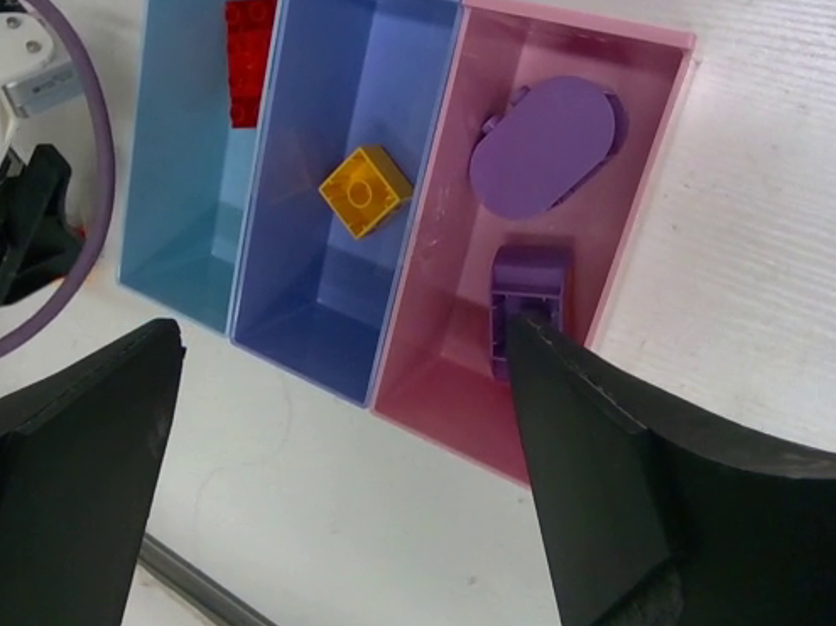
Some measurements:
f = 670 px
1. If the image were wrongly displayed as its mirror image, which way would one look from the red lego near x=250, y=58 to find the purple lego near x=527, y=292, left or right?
left
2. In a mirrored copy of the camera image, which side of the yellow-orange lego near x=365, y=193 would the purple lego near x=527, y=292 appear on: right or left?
left
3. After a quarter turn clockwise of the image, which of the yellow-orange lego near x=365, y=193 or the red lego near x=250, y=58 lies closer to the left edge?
the yellow-orange lego
